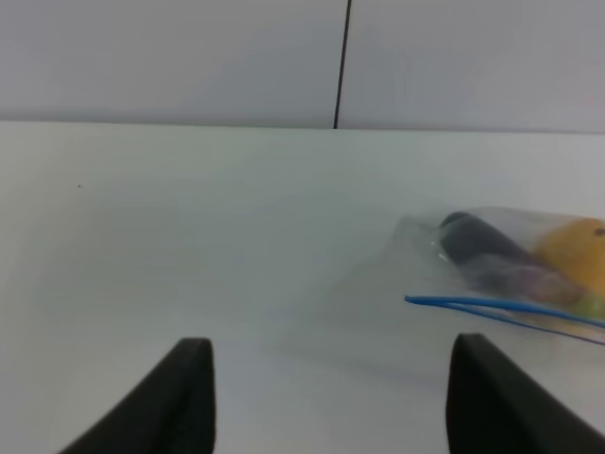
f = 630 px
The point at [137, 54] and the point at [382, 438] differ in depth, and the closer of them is the point at [382, 438].
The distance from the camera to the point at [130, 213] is 0.547 m.
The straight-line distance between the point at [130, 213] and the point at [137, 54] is 0.169 m.
